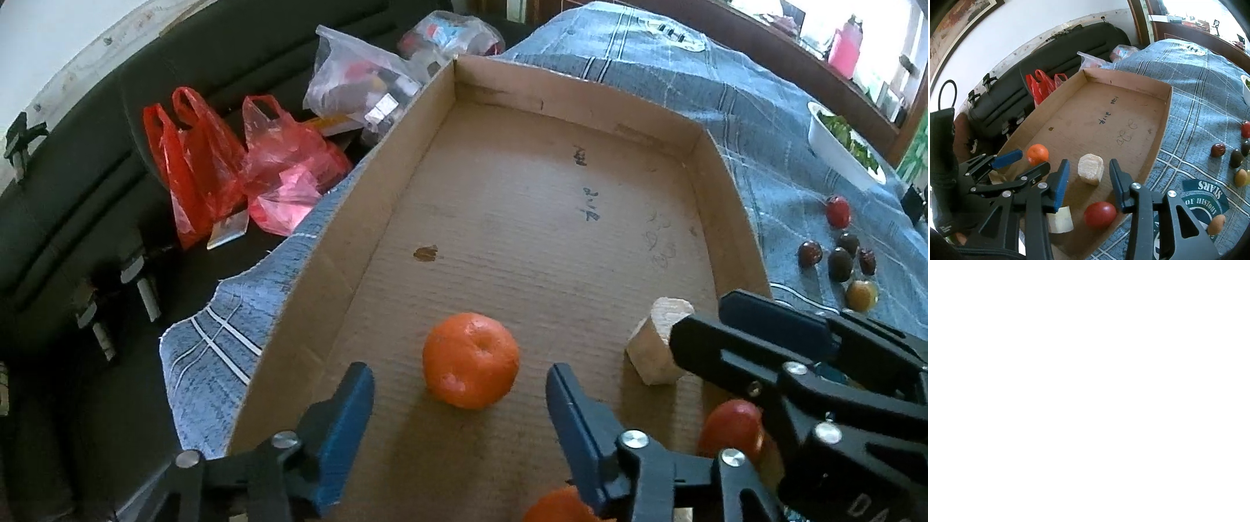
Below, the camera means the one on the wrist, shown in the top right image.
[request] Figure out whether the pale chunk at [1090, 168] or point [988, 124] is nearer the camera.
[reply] The pale chunk at [1090, 168].
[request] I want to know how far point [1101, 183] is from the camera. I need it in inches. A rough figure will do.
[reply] 6 in.
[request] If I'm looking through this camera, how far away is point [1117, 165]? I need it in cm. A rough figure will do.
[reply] 11 cm.
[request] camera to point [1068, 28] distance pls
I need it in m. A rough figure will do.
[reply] 0.88 m.
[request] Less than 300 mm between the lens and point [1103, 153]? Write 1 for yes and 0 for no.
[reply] 1
